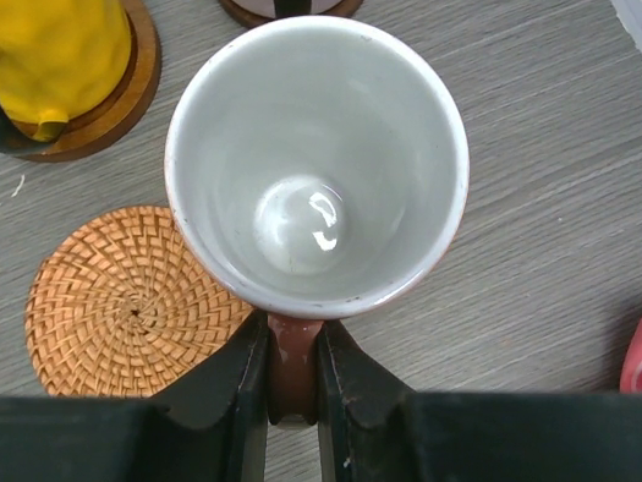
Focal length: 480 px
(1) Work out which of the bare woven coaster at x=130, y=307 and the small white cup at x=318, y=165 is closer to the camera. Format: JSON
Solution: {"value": "small white cup"}
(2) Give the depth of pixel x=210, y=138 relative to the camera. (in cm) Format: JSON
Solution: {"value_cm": 12.0}
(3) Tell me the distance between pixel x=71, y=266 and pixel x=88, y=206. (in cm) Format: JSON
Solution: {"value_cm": 3.2}
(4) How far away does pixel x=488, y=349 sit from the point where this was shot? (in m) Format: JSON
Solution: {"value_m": 0.226}
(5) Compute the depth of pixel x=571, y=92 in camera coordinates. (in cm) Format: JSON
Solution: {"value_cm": 25.8}
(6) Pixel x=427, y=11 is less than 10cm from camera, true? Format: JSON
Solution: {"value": false}
